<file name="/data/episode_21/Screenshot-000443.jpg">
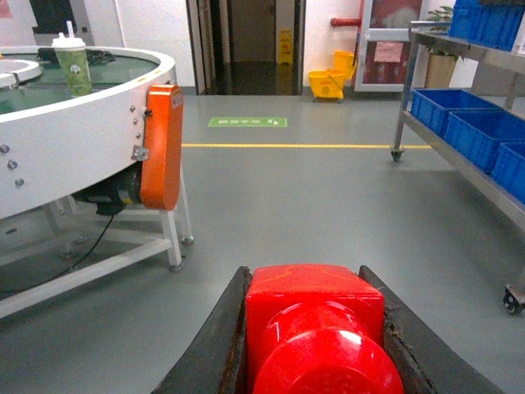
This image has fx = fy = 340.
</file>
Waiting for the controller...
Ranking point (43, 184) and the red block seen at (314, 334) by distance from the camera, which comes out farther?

point (43, 184)

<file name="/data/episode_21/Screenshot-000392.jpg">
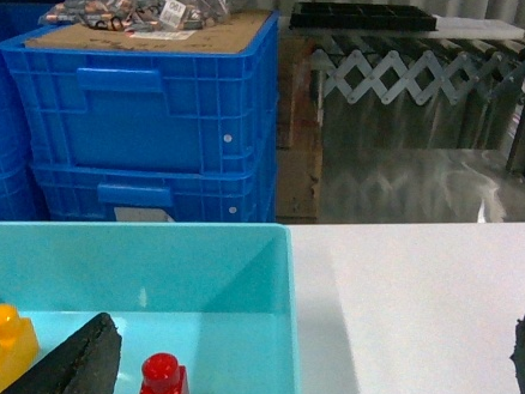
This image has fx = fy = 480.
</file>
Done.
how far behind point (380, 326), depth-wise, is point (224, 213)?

about 0.21 m

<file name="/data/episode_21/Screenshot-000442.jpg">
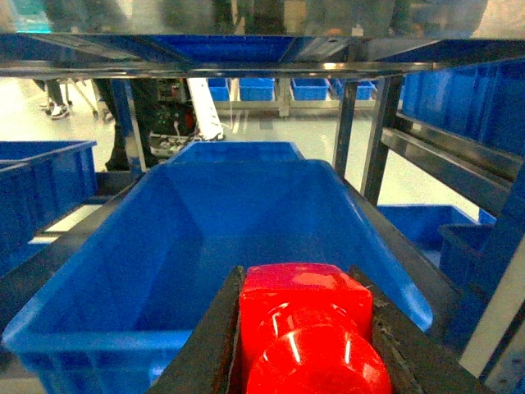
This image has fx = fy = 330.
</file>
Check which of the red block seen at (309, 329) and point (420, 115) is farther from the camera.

point (420, 115)

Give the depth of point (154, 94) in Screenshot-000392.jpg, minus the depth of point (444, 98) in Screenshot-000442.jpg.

-0.20 m

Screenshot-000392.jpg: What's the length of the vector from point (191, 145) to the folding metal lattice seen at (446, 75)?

about 1.14 m

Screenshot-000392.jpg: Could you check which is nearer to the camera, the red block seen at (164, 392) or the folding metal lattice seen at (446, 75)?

the red block

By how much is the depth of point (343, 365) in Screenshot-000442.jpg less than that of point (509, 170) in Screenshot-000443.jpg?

1.34 m

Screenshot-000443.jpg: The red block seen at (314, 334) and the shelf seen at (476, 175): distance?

about 1.78 m

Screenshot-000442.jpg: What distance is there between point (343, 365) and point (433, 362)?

about 0.02 m

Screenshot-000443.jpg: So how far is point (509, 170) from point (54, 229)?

about 2.02 m

